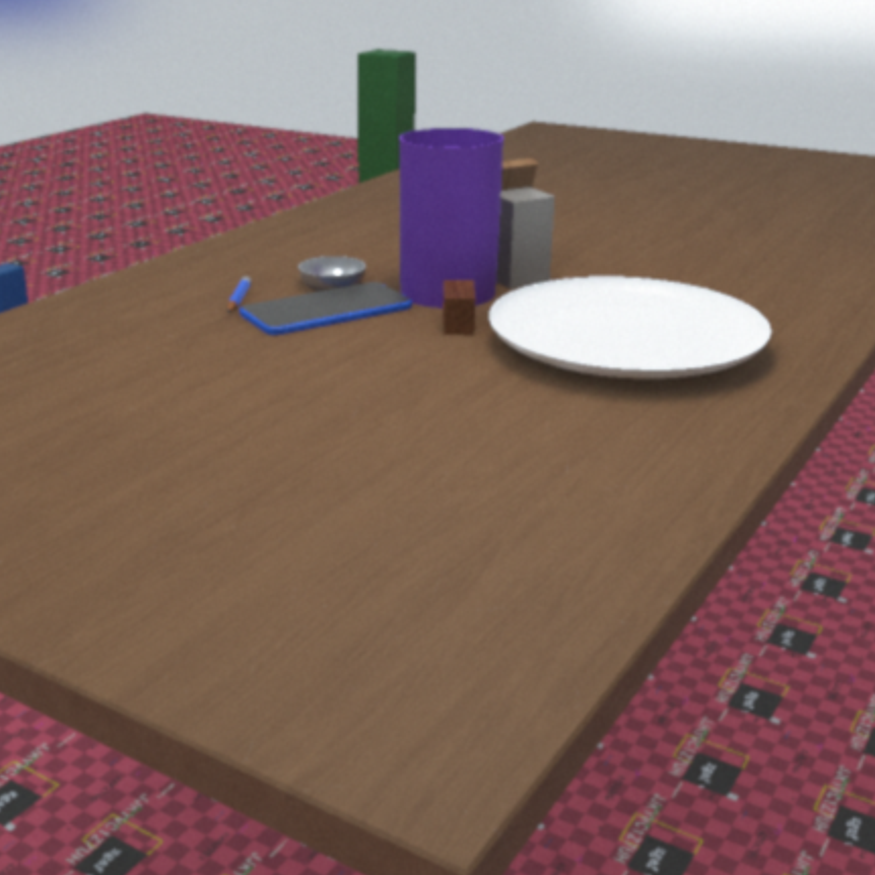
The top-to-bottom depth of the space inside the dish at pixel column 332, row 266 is 1.6 cm.
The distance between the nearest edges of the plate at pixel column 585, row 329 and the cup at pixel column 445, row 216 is 4.2 cm.
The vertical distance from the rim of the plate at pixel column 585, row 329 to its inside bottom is 1.8 cm.
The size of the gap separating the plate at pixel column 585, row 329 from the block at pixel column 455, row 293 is 1.4 cm.
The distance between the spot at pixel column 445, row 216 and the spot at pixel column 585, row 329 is 16.3 cm.
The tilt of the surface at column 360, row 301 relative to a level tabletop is 2°.
